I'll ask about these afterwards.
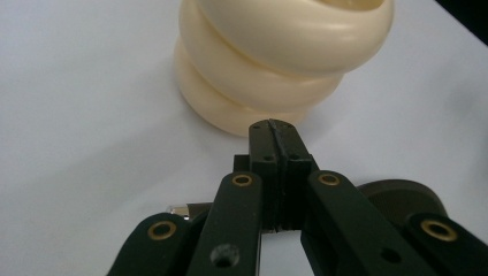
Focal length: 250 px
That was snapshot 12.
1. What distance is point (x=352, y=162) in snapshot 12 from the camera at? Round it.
around 20 cm
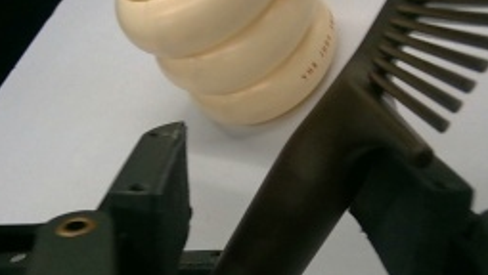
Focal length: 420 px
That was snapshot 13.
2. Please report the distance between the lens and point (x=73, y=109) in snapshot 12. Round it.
around 14 cm
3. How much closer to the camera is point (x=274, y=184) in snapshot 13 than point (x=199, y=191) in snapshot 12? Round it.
5 cm
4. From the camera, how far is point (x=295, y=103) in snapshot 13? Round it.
around 24 cm
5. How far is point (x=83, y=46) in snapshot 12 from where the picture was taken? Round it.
around 16 cm
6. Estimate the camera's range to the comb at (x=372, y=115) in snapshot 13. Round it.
around 7 cm
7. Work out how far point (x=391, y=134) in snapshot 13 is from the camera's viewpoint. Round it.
around 7 cm
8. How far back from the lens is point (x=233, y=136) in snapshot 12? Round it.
around 17 cm
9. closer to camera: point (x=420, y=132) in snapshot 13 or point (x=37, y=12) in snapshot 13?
point (x=420, y=132) in snapshot 13
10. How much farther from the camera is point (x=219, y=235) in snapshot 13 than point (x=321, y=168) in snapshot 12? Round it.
5 cm
